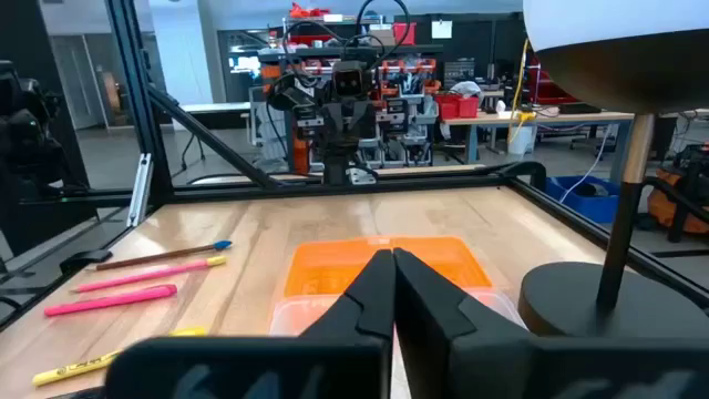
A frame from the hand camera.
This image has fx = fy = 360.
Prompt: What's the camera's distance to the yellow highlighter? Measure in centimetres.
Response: 31.8 centimeters.

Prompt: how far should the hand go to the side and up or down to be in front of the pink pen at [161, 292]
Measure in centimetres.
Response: 24.2 centimeters to the left, then 19.2 centimeters down.

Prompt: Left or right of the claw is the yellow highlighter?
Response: Left.

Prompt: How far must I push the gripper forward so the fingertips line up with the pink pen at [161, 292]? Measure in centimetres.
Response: 26.0 centimeters.

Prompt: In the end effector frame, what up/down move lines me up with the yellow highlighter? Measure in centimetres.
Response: 19.3 centimeters down.

